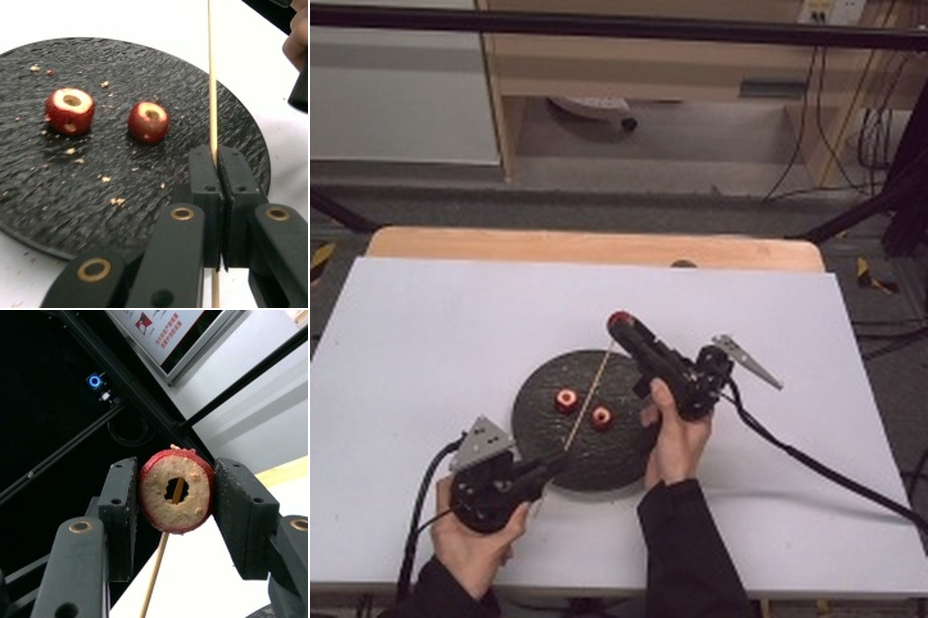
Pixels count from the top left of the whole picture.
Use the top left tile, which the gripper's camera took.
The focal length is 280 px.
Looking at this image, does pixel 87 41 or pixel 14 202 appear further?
pixel 87 41

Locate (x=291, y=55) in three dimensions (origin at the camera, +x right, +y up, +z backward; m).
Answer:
(0.084, 0.060, -0.161)

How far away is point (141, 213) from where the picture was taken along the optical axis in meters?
0.16

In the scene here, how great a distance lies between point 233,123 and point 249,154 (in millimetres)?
35

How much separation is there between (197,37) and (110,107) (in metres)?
0.21

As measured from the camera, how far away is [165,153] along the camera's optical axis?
199mm

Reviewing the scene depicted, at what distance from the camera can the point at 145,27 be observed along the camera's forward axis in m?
0.34

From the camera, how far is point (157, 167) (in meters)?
0.19

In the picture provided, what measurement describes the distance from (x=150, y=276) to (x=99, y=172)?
0.13 m

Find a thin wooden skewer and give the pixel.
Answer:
[212,90]

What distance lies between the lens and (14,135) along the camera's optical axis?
17.4cm

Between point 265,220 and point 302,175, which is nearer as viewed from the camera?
point 265,220

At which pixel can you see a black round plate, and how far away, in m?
[3,167], 0.155 m

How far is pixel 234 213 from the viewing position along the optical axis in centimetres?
7.0

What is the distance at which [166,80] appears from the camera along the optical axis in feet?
0.83

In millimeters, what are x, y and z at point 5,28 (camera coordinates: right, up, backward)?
(-134, 114, -269)

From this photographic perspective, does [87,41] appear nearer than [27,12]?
Yes

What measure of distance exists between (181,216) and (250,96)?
0.27 metres

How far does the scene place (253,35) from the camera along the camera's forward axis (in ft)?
1.39
